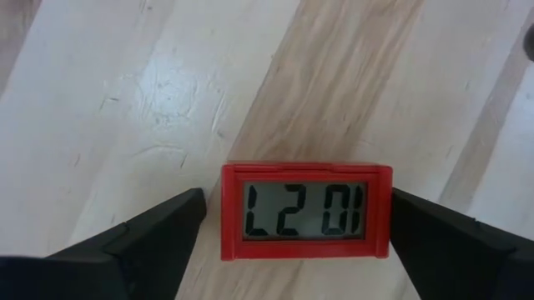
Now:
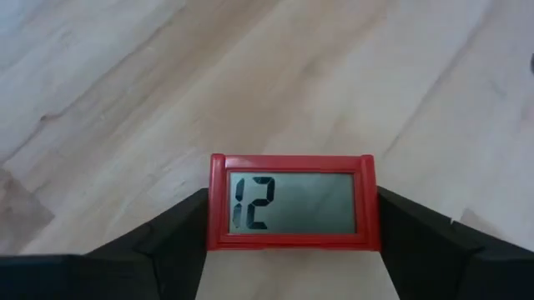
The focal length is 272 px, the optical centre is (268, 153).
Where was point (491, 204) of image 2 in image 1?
out of view
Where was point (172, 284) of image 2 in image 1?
on the gripper
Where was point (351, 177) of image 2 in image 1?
moved
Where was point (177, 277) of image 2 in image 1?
on the gripper
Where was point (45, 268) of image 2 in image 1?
on the gripper
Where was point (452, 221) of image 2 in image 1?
on the gripper
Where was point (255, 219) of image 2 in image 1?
moved
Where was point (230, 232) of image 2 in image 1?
moved
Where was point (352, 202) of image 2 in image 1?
moved
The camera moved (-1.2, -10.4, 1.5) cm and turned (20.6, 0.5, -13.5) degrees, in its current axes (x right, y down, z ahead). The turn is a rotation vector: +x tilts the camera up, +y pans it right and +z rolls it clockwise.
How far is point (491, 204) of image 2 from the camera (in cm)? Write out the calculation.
In image 1: out of view, so can't triangulate
Depth by eye ≈ 12.3 cm
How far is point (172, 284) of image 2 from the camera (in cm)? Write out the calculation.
In image 1: it moves with the camera, so can't triangulate
Depth by eye ≈ 7.0 cm
